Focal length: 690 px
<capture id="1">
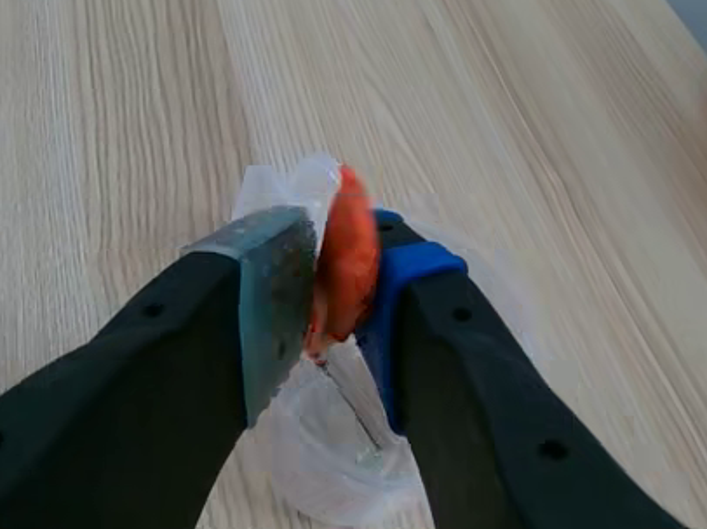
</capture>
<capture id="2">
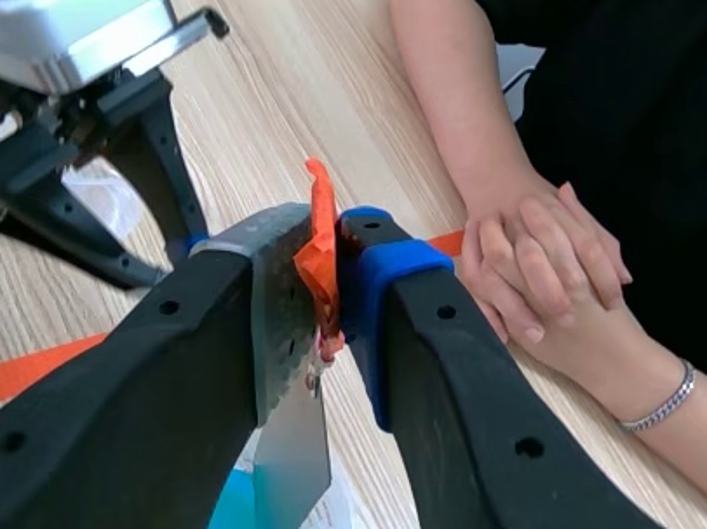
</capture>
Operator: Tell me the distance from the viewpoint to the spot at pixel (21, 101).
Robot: 23.5 cm
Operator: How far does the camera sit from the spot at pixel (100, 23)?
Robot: 17.8 cm
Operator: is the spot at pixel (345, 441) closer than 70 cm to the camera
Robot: yes
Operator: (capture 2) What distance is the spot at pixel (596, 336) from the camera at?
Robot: 47.0 cm
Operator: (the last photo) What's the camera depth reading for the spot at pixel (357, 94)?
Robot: 58.6 cm
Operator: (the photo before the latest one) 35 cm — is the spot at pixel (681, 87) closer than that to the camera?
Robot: no
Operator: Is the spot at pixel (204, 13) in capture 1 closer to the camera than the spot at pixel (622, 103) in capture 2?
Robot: yes
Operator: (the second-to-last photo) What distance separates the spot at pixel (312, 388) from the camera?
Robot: 28.1 cm
